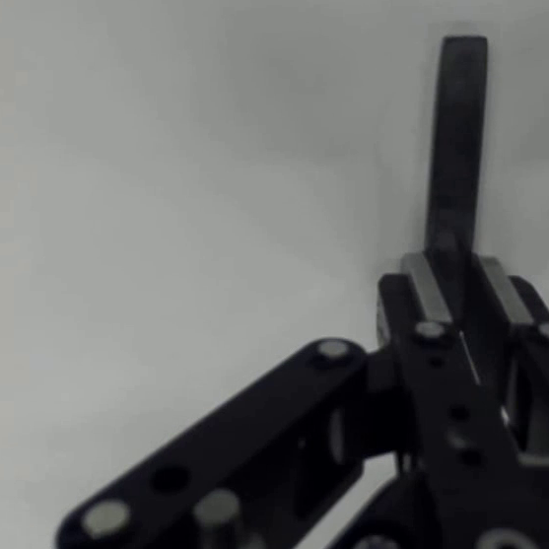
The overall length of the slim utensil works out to 5 cm.
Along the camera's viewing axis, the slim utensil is 16 cm out.
